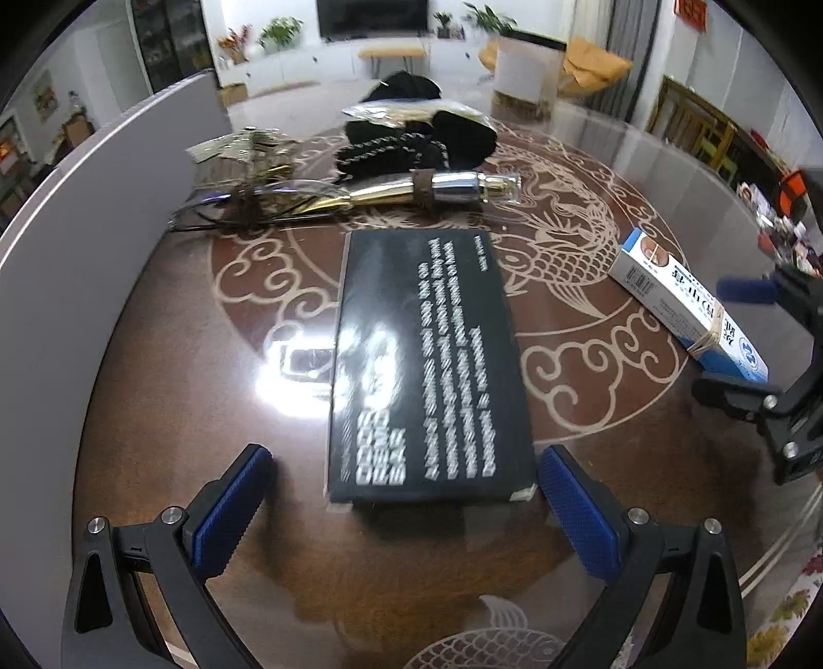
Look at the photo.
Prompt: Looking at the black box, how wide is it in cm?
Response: 6.3 centimetres

